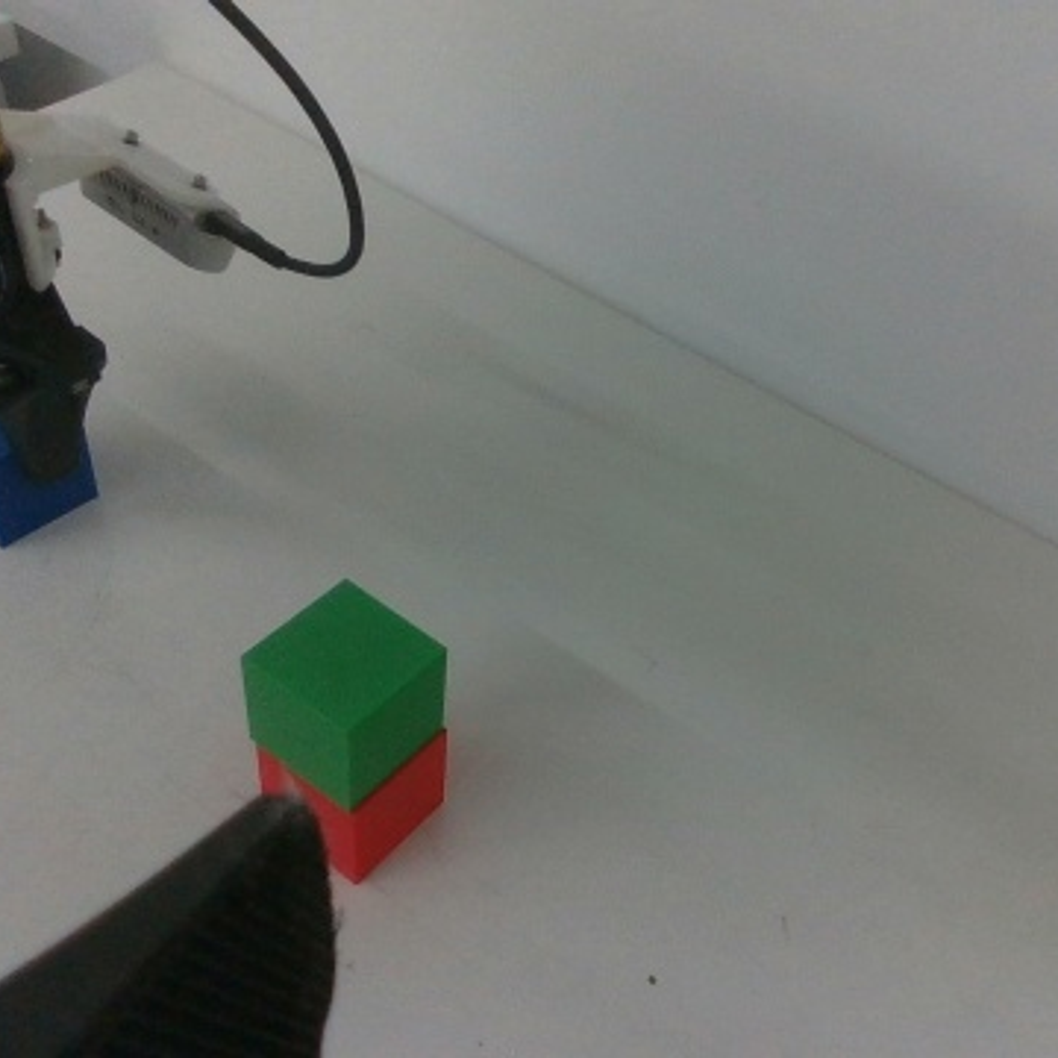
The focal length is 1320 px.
How far away from the viewer does the blue cube at [10, 504] sit, in centimeters? Use a full sentence.
Answer: By my estimate, the blue cube at [10, 504] is 58 centimetres from the camera.
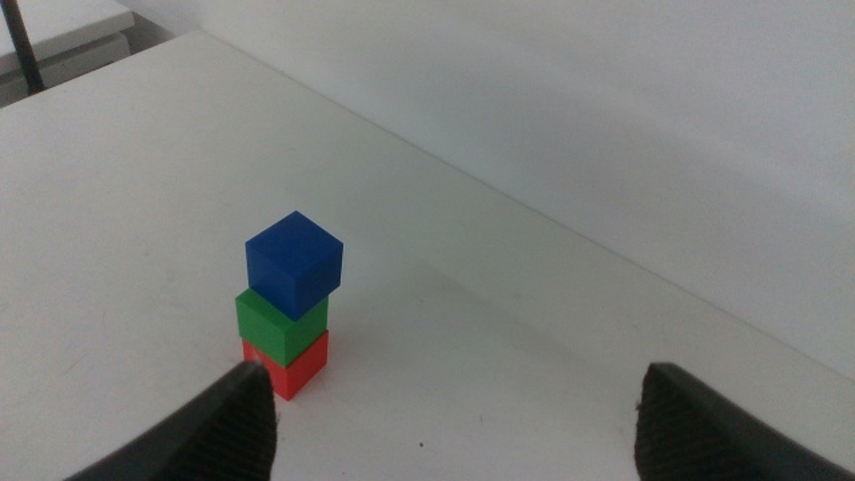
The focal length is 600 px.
How far away from the viewer does the green cube at [281, 336] sit, in centimeters? Use a full sentence.
Answer: By my estimate, the green cube at [281, 336] is 45 centimetres from the camera.
